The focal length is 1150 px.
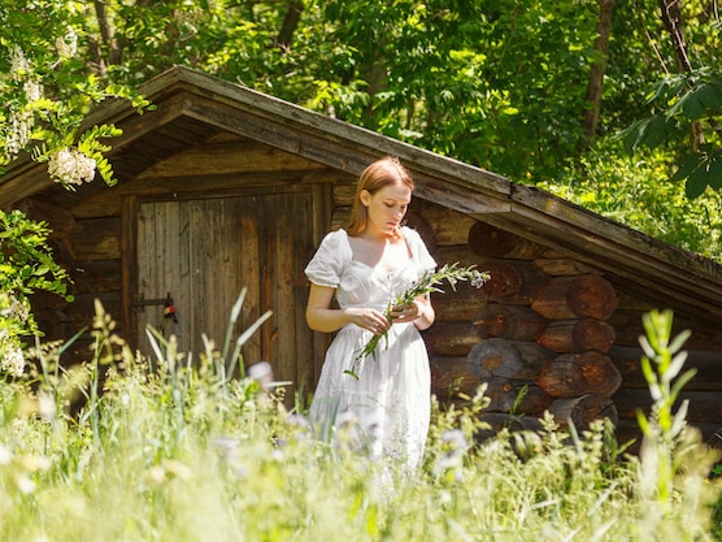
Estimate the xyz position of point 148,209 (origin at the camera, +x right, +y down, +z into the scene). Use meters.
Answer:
(-1.67, -0.48, 9.06)

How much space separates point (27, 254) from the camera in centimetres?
706

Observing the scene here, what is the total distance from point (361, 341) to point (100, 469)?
7.59 ft

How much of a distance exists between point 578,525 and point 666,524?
76 centimetres

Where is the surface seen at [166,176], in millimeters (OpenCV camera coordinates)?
(-1510, -737, 8963)

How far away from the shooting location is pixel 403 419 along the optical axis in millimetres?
5314

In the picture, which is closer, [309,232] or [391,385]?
[391,385]

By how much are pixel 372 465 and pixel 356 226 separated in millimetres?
2251

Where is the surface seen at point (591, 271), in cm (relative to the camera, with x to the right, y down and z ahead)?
(152, 0, 763)

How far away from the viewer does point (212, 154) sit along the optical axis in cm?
883

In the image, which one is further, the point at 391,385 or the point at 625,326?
the point at 625,326

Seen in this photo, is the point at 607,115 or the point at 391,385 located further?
the point at 607,115

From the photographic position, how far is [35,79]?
22.0 feet

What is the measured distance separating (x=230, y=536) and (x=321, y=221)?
580cm

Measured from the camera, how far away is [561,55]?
13.0 m

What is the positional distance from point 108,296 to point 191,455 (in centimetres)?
629

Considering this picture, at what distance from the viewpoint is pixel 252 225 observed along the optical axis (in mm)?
8727

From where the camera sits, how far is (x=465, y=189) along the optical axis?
726 centimetres

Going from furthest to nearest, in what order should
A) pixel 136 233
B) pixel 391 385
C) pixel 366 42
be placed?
pixel 366 42 → pixel 136 233 → pixel 391 385

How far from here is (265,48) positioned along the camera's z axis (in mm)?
15739

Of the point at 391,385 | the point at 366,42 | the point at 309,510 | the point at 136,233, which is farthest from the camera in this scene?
the point at 366,42

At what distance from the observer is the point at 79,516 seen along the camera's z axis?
2652 mm

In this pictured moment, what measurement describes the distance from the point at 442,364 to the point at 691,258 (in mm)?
1922
